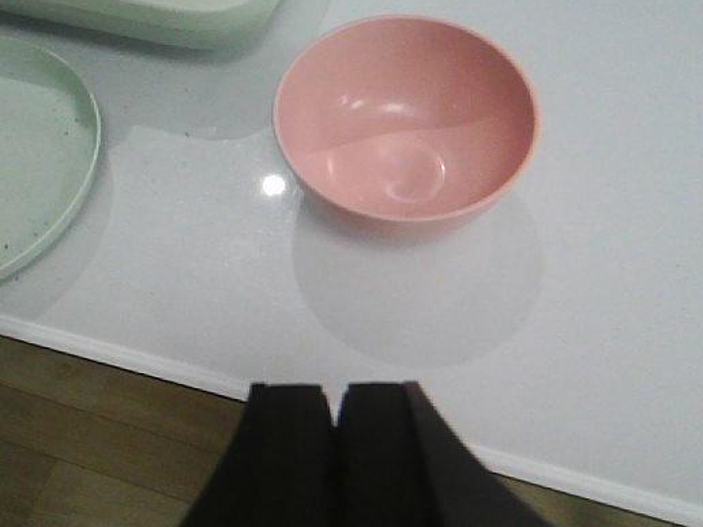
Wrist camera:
Where along the depth axis is pixel (68,40), counting from the camera? Tell me briefly.
Answer:
Estimated at 43.8 cm.
What's the camera's distance to the pink bowl @ (403,120)? Tell me briefly.
Answer:
39.2 cm or so.
Which sits closer to the camera, pixel (32,301) or pixel (173,447), in this frame? Tell me briefly.
Answer:
Pixel (32,301).
What is the direct line distance between pixel (273,362) and the pink bowl @ (403,120)? Tell me briefly.
Answer:
They're about 15.9 cm apart.
